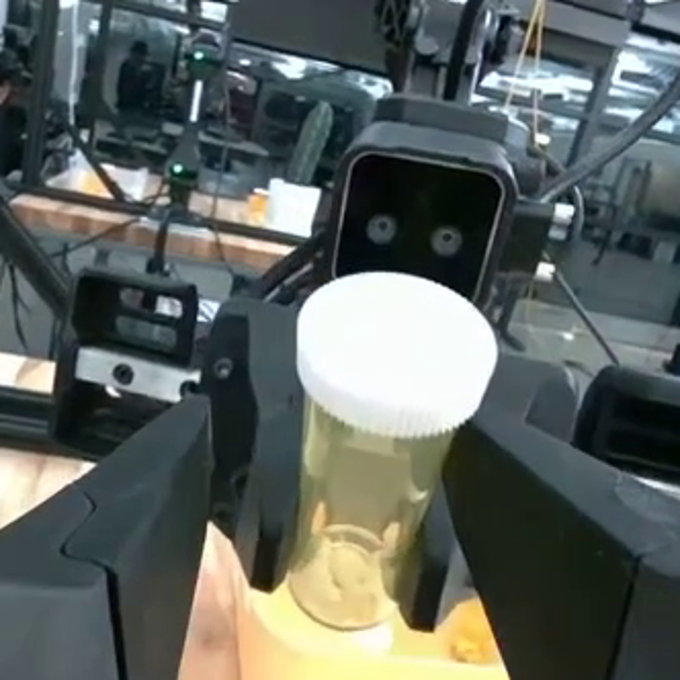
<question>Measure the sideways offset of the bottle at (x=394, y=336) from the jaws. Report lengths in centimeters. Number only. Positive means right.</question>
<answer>0.5</answer>
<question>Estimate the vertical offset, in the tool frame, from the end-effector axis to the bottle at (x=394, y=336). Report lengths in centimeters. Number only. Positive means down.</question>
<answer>-2.3</answer>
